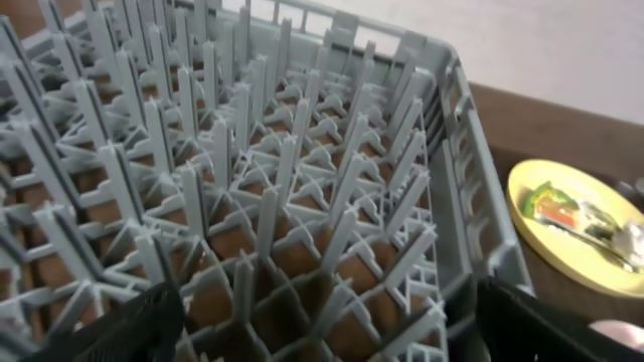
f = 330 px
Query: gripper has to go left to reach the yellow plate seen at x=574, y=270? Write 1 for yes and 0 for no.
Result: 0
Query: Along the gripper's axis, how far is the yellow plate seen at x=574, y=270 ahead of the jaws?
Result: The yellow plate seen at x=574, y=270: 7.2 inches.
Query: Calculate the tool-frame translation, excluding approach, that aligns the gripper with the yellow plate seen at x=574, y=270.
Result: The gripper should go 9.9 inches to the right and 5.9 inches down.
